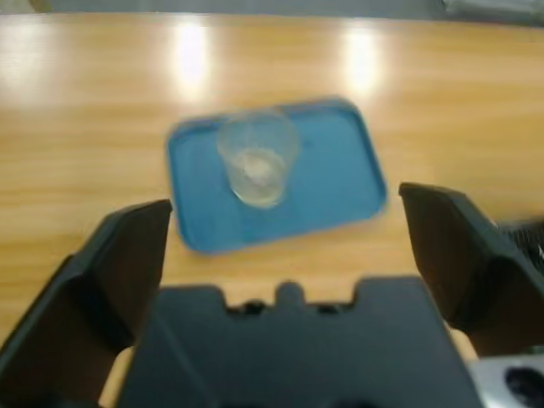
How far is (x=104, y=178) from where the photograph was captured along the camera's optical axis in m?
0.338

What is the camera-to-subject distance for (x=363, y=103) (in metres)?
0.385

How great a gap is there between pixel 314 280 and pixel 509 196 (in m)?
0.260

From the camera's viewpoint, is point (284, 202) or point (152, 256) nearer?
point (152, 256)

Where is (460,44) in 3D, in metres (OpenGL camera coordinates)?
(0.270, 0.228, -0.426)

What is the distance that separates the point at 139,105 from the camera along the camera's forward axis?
372mm

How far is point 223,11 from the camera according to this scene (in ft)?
4.880

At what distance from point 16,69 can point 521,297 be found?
533 millimetres

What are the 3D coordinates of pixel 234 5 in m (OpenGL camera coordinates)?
(-0.183, 0.964, -1.503)

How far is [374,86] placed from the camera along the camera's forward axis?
1.296 feet

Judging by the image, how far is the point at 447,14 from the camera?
1.534 meters

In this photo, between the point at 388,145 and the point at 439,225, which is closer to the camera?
the point at 439,225

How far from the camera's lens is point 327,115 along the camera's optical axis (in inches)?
14.79

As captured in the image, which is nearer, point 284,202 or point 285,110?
point 284,202

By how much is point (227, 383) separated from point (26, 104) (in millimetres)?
459

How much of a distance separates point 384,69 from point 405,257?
0.837 feet

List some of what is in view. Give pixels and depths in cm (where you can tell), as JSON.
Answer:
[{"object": "glass", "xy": [257, 158]}, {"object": "tray", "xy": [334, 182], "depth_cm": 34.5}]

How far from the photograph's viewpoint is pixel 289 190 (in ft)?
1.114
